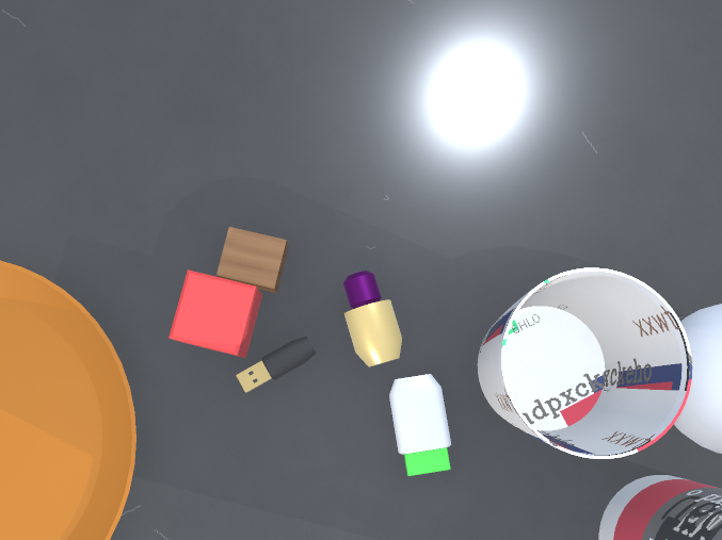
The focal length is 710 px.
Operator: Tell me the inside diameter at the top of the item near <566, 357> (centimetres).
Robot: 6.0
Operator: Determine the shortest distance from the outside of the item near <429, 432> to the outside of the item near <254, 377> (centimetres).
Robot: 3.4
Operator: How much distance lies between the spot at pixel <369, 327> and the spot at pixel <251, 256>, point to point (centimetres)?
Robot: 5.6
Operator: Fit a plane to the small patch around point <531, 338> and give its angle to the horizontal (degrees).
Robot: 0
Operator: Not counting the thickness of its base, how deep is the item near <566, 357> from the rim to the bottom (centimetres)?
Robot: 6.2
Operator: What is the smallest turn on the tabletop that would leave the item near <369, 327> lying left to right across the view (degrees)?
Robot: 73
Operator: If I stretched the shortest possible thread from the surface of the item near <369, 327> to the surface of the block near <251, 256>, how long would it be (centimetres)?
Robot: 2.6
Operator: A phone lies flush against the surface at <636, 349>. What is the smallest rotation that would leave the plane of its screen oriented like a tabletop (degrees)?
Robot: 86
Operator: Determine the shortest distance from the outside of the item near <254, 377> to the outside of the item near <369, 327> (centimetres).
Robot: 1.5
